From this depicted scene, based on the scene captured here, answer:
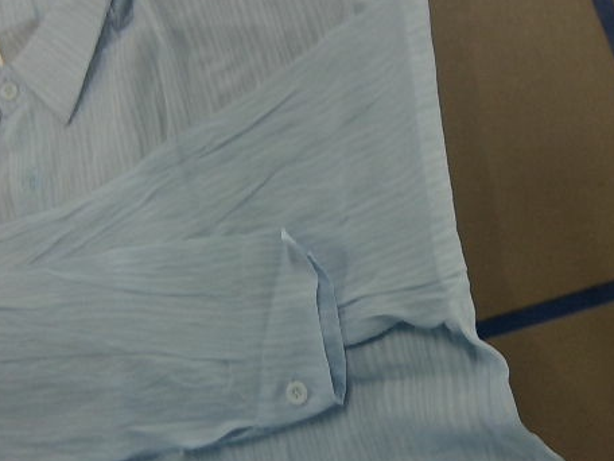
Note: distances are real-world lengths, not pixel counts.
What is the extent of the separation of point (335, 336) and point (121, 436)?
145 millimetres

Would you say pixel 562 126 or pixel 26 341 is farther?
pixel 26 341

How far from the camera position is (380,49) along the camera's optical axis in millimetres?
347

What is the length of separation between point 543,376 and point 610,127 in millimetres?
132

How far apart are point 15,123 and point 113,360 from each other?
0.583 feet

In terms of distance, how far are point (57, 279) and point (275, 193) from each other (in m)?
0.155

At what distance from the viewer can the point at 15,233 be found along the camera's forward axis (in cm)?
41.9

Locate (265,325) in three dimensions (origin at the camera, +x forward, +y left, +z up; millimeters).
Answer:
(355, 23, -54)

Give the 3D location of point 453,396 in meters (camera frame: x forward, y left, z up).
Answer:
(0.319, -0.075, -0.085)

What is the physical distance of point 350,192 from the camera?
1.141ft

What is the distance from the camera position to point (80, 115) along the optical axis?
41.4 centimetres

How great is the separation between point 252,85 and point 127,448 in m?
0.228

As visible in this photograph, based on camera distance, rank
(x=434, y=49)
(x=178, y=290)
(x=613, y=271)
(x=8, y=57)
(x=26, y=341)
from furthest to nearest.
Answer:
(x=8, y=57)
(x=26, y=341)
(x=178, y=290)
(x=434, y=49)
(x=613, y=271)

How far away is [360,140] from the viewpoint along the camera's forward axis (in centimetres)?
34.9

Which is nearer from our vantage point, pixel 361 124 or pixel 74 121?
pixel 361 124

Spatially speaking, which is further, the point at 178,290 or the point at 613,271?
the point at 178,290

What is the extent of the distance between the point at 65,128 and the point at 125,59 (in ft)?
0.203

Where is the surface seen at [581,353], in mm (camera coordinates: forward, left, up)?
(308, -137, -62)

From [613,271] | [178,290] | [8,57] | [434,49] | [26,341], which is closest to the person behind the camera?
[613,271]

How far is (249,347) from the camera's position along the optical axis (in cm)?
35.6

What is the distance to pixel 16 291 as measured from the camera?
1.353 ft

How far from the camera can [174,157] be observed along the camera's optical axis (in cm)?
38.6

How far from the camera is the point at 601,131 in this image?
0.315 meters
